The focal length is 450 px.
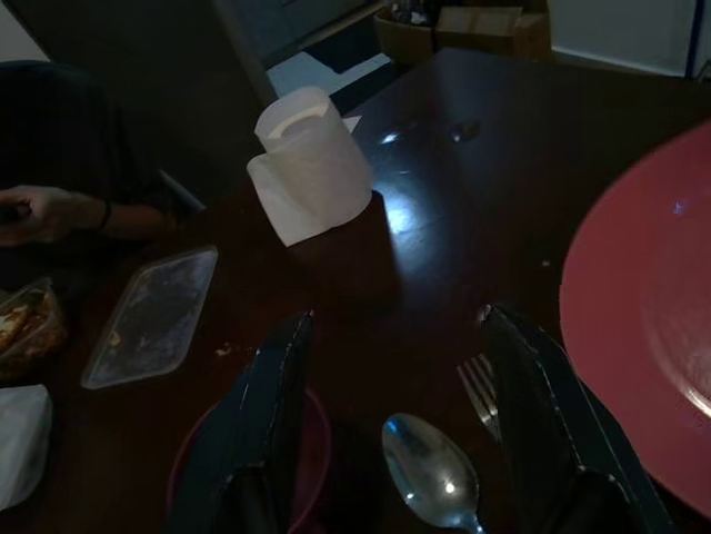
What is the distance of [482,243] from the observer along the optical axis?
1.221 ft

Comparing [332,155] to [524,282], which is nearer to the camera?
[524,282]

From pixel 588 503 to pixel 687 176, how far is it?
225 millimetres

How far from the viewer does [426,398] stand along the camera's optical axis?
29.3 cm

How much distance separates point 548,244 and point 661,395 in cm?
15.2

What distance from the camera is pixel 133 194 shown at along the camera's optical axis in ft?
2.510

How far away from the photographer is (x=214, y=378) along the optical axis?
0.376m

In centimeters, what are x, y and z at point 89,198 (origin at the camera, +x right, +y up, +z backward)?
(-39.6, 10.1, -66.5)

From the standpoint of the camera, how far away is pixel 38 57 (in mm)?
1089

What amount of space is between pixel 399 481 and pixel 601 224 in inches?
6.91

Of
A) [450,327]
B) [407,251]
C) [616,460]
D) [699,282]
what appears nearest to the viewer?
[616,460]

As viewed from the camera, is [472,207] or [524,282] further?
[472,207]

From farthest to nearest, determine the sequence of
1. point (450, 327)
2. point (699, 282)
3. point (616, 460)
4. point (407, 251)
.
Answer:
point (407, 251)
point (450, 327)
point (699, 282)
point (616, 460)

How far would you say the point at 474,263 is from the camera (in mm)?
360

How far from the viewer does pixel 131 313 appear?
1.577 feet

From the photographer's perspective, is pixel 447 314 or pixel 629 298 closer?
pixel 629 298

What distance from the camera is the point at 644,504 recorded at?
0.060 m

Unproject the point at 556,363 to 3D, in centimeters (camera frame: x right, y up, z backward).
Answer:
(3.6, -1.7, -8.0)

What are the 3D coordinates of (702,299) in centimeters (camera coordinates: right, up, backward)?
(18.0, -1.7, -23.1)

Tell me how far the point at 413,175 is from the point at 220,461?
0.434m

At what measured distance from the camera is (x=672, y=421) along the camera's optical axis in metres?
0.206

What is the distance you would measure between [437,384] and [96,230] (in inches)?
25.48

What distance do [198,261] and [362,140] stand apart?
9.69 inches
